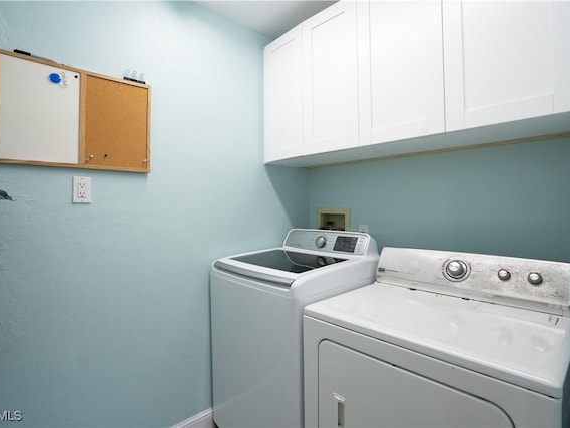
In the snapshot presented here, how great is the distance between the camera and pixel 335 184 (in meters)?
2.21

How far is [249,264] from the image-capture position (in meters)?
1.59

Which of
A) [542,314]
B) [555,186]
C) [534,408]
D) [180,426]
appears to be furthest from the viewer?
[180,426]

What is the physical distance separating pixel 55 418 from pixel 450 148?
2328 millimetres

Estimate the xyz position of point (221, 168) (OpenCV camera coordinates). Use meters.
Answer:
(-0.40, -0.28, 1.83)

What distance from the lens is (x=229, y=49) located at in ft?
6.12

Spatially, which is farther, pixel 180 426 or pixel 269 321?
pixel 180 426

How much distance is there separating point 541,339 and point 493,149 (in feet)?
3.13

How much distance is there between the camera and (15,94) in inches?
46.5

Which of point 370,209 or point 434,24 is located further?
point 370,209

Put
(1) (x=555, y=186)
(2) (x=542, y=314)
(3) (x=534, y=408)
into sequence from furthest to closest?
(1) (x=555, y=186)
(2) (x=542, y=314)
(3) (x=534, y=408)

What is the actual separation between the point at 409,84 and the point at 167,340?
5.82ft

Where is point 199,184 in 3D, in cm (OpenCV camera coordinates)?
(-51, -17, 174)

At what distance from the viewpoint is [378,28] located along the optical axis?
4.62 feet

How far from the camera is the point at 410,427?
0.90 m

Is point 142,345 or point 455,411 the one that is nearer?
point 455,411

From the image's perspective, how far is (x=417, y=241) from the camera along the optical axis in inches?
70.4

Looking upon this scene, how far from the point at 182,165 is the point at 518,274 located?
166 centimetres

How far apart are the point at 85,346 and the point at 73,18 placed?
5.02ft

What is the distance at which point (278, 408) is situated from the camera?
1304mm

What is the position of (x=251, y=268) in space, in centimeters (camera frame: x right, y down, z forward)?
(-17, 27, 147)

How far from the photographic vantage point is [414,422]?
892 millimetres

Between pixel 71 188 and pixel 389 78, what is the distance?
1.55 metres
